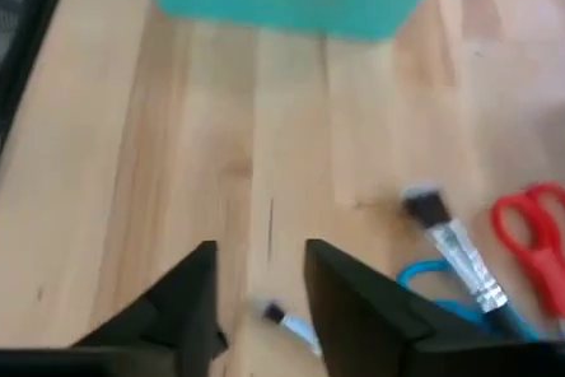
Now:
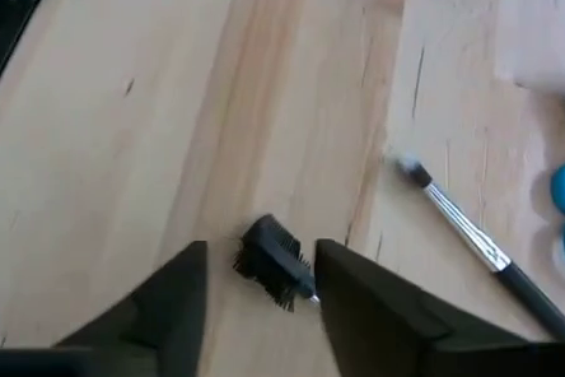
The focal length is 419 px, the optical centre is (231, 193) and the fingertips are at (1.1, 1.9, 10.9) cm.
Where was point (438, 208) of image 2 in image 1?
[296, 335]
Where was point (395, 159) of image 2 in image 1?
[256, 302]
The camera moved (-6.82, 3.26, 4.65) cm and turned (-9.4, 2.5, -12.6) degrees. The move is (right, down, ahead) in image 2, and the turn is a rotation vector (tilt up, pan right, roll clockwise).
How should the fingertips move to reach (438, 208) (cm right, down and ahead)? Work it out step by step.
Match in image 1: (296, 335)
Lens distortion: small
Without the rotation = (296, 335) rotated by (9.4, -2.5, 12.6) degrees = (252, 270)
Shift in x = 252 - 438 = -186 px
Pixels from centre = 252 - 231 = 21 px
Depth = (focal length * move right - pixels from centre * move ahead) / shift = (419 * (-6.82) - 21 * 4.65) / (-186) = (-2857.58 - 97.65) / (-186) = -2955.23 / (-186) = 15.9 cm
Right of the camera = (x - centre x) * depth / focal length = (438 - 231) * 15.9 / 419 = 7.9 cm
Down from the camera = (y - centre y) * depth / focal length = (208 - 193) * 15.9 / 419 = 0.6 cm
From the fingertips = (right, down, depth) - fingertips = (7.9, 0.6, 15.9) - (1.1, 1.9, 10.9) = (6.8, -1.3, 5.0) cm
Between the fingers? no
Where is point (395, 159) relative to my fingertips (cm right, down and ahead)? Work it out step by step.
Match in image 1: (256, 302)
Lens distortion: small
Without the rotation = (256, 302) rotated by (9.4, -2.5, 12.6) degrees = (221, 232)
Shift in x = 221 - 395 = -174 px
Pixels from centre = 221 - 231 = -10 px
Depth = (focal length * move right - pixels from centre * move ahead) / shift = (419 * (-6.82) - (-10) * 4.65) / (-174) = (-2857.58 - (-46.5)) / (-174) = -2811.08 / (-174) = 16.2 cm
Right of the camera = (x - centre x) * depth / focal length = (395 - 231) * 16.2 / 419 = 6.3 cm
Down from the camera = (y - centre y) * depth / focal length = (159 - 193) * 16.2 / 419 = -1.3 cm
From the fingertips = (right, down, depth) - fingertips = (6.3, -1.3, 16.2) - (1.1, 1.9, 10.9) = (5.2, -3.2, 5.3) cm
Between the fingers? no
